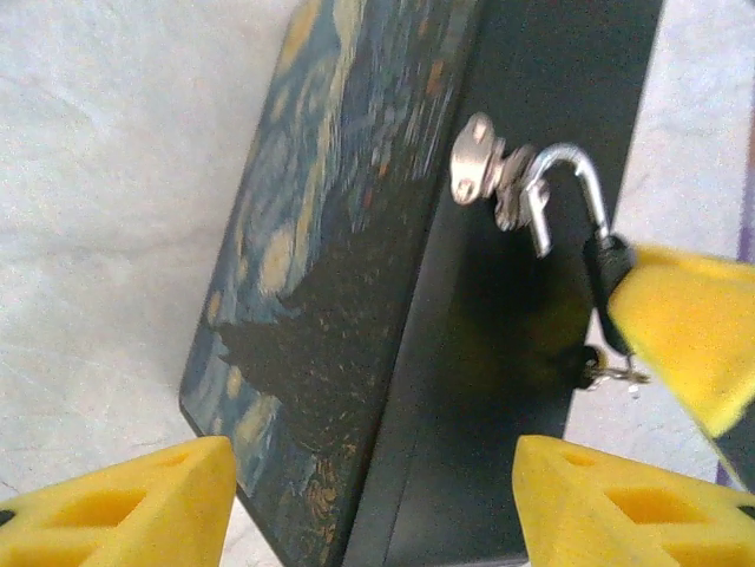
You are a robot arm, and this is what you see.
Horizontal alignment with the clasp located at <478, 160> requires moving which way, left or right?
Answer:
right
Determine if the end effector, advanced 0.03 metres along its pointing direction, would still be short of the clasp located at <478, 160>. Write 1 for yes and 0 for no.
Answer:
1
